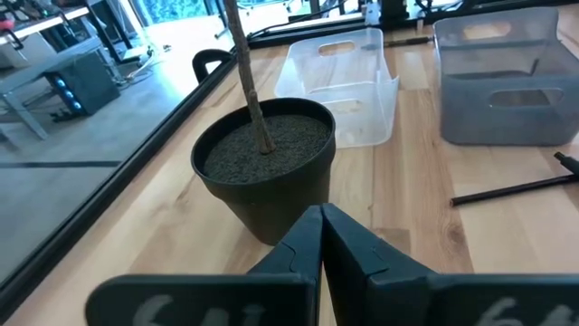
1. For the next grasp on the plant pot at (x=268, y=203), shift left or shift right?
Left!
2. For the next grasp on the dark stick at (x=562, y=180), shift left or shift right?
Right!
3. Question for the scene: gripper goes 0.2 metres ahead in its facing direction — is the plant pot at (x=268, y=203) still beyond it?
no
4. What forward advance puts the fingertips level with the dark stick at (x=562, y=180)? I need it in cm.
Approx. 15.1 centimetres.
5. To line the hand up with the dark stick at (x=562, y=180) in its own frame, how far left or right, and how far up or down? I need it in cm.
Right by 23.9 centimetres / down by 4.9 centimetres.
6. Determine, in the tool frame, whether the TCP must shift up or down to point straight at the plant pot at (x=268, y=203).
Down.
